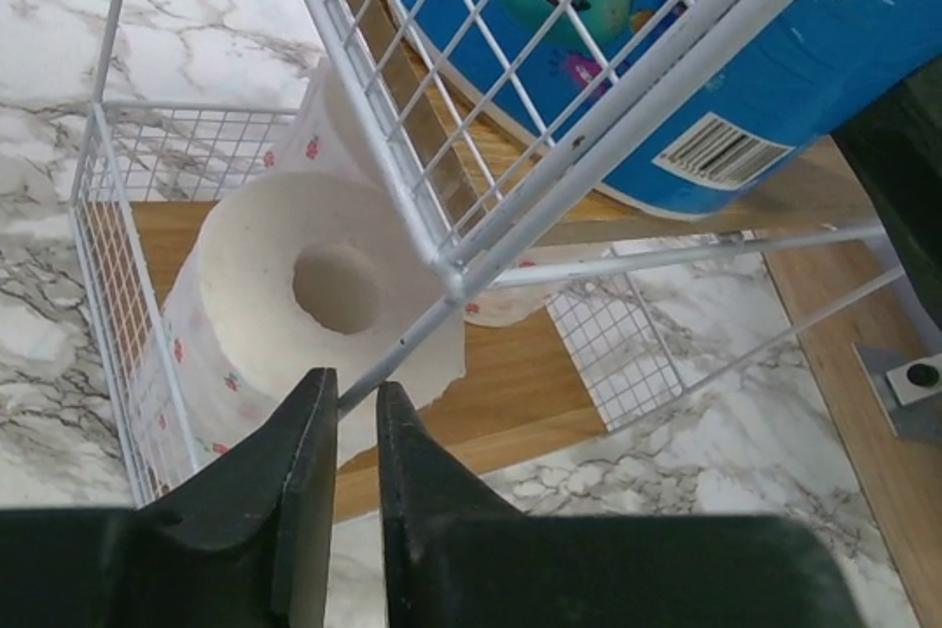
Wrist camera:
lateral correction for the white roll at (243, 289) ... 4.2cm left.
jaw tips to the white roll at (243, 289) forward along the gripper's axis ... 7.4cm.
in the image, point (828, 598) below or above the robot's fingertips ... Below.
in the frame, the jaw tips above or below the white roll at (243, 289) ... Below.
